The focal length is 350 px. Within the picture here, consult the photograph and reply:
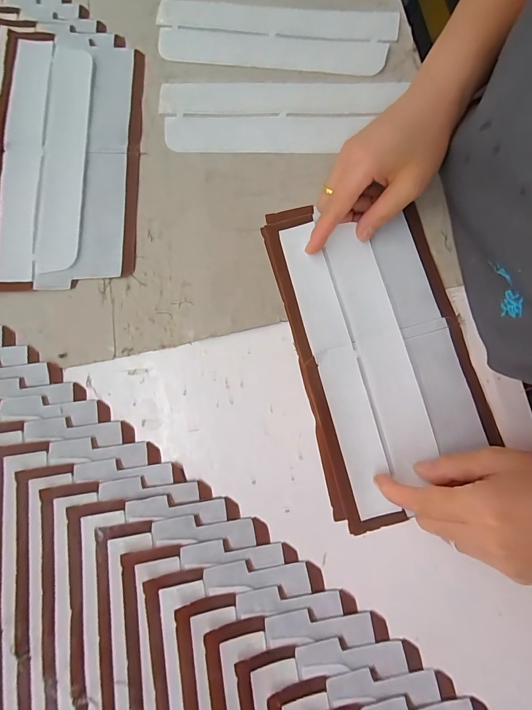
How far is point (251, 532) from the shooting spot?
0.283 metres

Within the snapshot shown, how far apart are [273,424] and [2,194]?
0.307m

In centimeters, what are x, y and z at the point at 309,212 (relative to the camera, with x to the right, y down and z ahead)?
(3.8, -12.5, 28.7)

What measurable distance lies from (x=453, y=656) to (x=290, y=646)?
111 millimetres

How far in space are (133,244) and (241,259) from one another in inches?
3.81

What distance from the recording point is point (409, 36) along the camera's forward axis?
0.924 feet

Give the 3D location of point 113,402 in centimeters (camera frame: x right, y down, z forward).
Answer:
(-12.1, 3.3, 29.6)

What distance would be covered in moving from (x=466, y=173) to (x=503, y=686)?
34.4 centimetres

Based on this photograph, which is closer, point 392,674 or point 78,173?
point 392,674

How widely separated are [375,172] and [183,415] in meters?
0.231

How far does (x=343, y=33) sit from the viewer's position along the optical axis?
11.39 inches

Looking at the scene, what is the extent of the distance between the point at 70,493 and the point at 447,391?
29.5 cm

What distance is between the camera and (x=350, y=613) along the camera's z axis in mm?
276

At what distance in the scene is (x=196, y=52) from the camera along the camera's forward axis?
30.4cm

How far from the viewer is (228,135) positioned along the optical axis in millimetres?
299

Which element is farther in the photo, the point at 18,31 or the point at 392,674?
the point at 18,31

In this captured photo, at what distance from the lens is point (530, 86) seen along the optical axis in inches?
5.81

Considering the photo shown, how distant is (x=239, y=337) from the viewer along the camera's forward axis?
11.38 inches

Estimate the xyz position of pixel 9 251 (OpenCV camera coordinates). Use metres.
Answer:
(-0.219, -0.093, 0.301)

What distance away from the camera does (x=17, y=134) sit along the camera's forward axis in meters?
0.300
